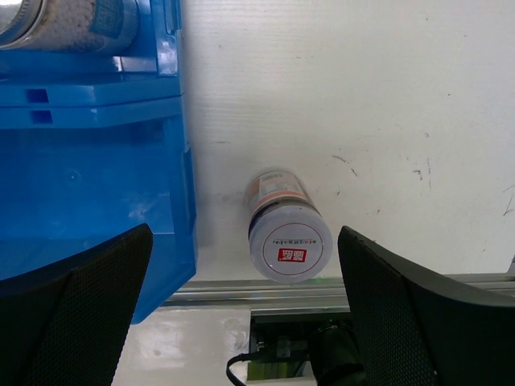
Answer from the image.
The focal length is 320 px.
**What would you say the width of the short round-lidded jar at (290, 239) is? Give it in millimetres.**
55

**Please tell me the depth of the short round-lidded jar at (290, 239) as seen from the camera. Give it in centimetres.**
22.7

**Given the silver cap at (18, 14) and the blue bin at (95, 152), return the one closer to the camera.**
silver cap

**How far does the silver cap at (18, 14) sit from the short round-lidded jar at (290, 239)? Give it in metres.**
0.186

